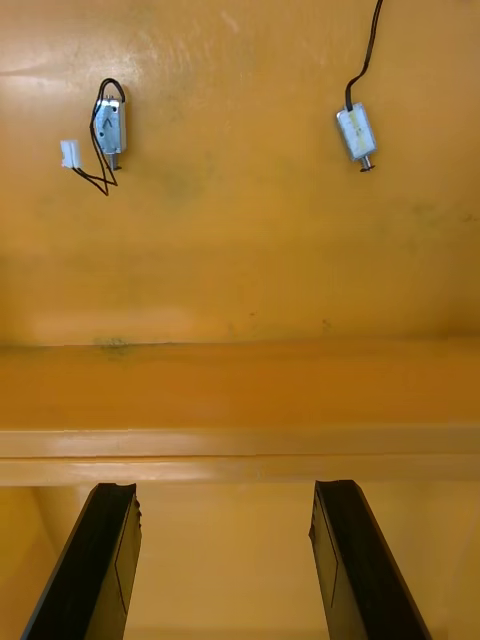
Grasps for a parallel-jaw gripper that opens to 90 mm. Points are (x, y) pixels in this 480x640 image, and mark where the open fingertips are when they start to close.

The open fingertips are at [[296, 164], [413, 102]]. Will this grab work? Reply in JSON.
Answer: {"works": true}

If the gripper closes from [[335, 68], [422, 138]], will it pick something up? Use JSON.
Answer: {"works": false, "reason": "slips"}

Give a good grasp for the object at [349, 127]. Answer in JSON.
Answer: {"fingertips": [[318, 154], [391, 118]]}

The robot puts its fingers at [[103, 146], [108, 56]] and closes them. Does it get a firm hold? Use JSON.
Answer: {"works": false, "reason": "finger_hits_object"}

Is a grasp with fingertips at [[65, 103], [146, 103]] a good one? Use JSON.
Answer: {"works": true}

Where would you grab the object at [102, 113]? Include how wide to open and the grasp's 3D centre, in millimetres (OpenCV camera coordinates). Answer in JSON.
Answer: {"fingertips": [[50, 128], [166, 116]], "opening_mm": 52, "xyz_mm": [-54, -82, 170]}

